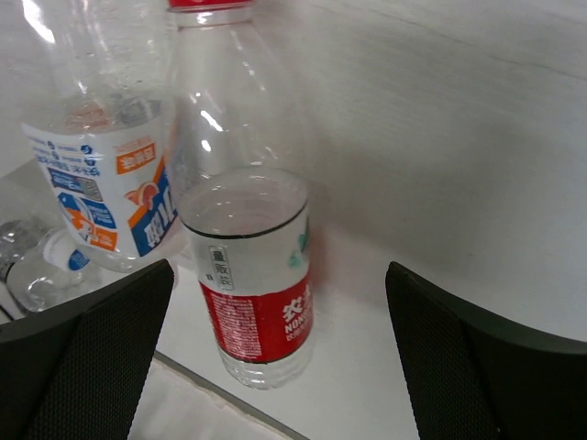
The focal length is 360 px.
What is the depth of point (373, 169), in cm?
17.4
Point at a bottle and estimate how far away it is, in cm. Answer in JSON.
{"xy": [93, 127], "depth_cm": 16.0}
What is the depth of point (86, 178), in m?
0.168
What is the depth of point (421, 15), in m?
0.132
